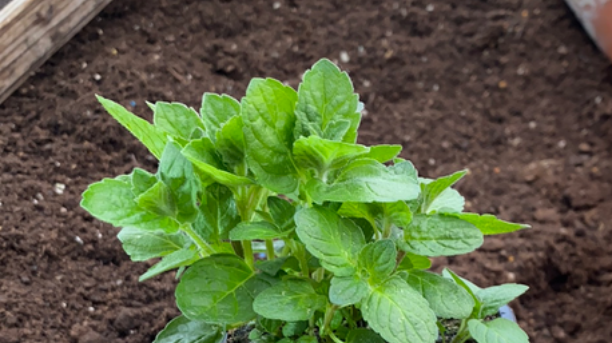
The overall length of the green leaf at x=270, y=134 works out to 5.0 cm.
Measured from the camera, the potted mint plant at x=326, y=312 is 48.2 cm away.
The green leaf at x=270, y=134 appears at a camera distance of 45.3 cm.
